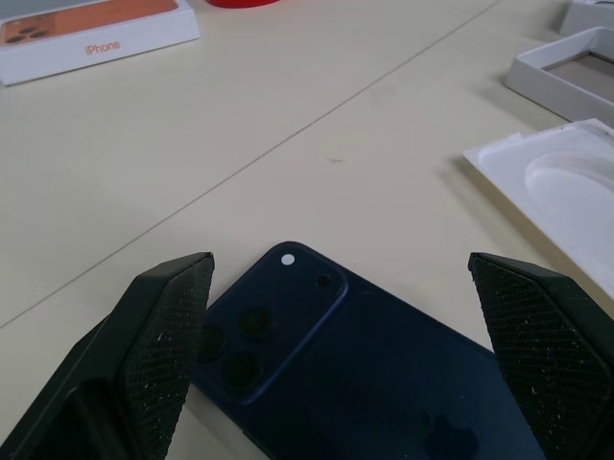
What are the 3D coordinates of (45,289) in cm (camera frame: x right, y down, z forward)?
(-12.6, 2.9, 17.6)

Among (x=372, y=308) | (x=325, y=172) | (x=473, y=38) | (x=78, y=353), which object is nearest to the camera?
(x=78, y=353)

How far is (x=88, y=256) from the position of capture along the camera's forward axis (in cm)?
18.7

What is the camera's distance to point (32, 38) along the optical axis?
1.010 feet

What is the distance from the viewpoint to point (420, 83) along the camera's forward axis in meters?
0.29

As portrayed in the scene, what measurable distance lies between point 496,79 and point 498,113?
49mm

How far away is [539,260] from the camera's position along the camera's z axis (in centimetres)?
17.8

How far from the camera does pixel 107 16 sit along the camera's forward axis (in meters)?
0.33

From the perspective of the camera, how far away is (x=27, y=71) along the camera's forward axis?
1.027 ft

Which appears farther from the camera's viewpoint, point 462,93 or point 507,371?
point 462,93

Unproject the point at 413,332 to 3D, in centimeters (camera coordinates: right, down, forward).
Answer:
(4.2, 4.1, 14.9)

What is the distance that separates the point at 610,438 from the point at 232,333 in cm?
12.5

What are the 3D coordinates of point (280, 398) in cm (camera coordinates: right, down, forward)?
(-1.0, 6.2, 13.7)

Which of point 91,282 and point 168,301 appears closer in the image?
point 168,301

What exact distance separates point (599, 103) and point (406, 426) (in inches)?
9.06

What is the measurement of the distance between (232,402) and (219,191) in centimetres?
11.9

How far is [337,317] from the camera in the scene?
0.16 meters

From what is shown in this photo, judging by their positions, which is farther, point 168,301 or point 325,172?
point 325,172

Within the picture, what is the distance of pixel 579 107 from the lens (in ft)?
0.78

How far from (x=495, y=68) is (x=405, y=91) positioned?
0.276 feet

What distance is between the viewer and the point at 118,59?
34.0 centimetres

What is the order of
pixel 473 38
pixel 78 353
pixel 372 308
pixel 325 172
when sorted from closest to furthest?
pixel 78 353 → pixel 372 308 → pixel 325 172 → pixel 473 38

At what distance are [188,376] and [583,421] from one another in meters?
0.07
